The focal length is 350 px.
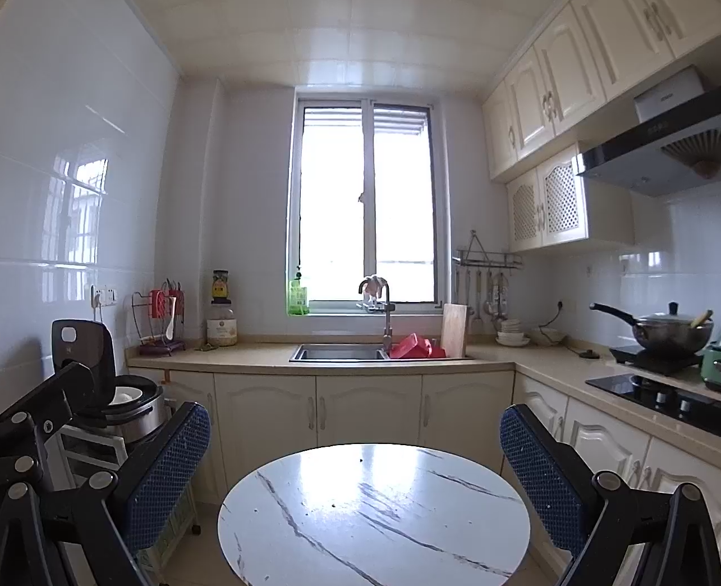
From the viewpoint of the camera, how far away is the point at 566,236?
127.0cm

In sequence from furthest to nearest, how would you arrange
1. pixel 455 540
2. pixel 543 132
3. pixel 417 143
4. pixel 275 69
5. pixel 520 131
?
pixel 417 143
pixel 275 69
pixel 520 131
pixel 543 132
pixel 455 540

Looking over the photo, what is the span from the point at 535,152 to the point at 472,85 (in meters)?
0.738

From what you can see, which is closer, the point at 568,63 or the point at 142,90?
the point at 568,63

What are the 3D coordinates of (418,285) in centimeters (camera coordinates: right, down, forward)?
(33.9, -4.2, 201.5)

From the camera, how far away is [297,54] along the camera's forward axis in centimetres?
156.6

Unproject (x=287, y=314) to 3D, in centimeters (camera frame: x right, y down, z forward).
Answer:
(-38.9, 11.3, 183.3)

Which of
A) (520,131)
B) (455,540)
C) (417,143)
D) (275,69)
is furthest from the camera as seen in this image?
(417,143)

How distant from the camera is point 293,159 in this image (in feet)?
6.328

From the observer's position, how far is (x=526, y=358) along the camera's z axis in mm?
1413

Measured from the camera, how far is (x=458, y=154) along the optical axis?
189.5cm

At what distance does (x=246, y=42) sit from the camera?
1420 millimetres

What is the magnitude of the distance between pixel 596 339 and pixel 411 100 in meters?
1.783

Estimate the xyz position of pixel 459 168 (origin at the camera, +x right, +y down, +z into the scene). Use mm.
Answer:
(575, -731, 1893)

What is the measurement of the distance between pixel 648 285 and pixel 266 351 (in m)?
1.745

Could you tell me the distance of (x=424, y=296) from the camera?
201.4 cm

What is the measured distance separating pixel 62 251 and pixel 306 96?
1.699 m

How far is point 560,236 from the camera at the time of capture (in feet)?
4.315

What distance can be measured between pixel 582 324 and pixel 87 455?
7.258ft

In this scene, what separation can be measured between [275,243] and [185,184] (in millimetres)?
610

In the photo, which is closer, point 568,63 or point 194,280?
point 568,63

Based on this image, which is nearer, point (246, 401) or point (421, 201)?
point (246, 401)

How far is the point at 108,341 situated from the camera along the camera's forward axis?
784mm
